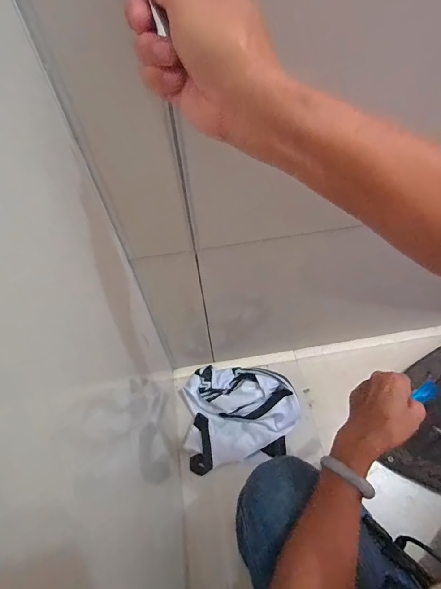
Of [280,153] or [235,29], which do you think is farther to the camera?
[280,153]

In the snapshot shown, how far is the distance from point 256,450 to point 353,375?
11.10 inches

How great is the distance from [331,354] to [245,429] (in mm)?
270

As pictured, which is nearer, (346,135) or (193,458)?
(346,135)

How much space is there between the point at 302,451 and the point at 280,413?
10.2cm

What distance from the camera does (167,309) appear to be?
2.524ft

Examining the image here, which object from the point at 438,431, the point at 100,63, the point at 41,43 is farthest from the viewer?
the point at 438,431

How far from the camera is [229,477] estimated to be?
2.427 feet

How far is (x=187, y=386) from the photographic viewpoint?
0.76 meters

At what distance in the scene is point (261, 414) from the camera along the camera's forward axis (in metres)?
0.70

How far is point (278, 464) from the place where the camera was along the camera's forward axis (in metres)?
0.43

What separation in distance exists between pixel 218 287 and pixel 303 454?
398 mm

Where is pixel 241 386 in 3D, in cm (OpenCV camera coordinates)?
(4.6, 19.6, 73.3)

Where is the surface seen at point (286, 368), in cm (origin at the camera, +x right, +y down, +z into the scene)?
(15.5, 17.2, 80.0)

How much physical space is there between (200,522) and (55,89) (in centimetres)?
72.6

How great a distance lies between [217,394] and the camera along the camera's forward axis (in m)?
0.73

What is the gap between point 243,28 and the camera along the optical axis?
6.99 inches

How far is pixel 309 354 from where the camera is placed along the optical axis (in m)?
0.81

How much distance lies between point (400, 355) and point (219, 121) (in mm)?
729

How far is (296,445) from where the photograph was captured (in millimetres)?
725

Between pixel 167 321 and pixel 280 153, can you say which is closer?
pixel 280 153

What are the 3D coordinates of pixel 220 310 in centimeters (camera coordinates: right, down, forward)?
(-0.1, 3.8, 79.2)

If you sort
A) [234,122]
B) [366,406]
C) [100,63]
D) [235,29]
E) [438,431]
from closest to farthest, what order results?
[235,29], [234,122], [100,63], [366,406], [438,431]
